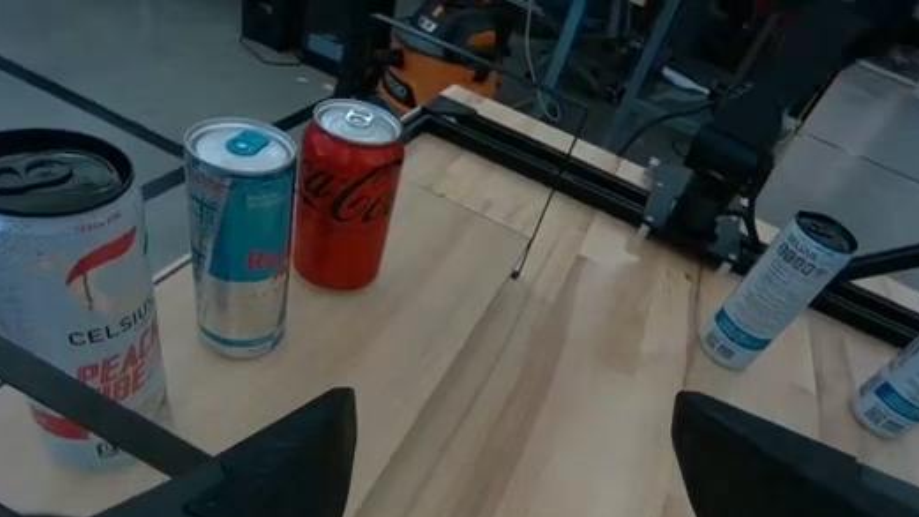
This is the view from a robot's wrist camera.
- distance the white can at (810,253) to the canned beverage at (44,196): 50.0 cm.
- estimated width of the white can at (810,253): 5.6 cm.
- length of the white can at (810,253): 16.3 cm.
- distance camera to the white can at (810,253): 46.5 cm.
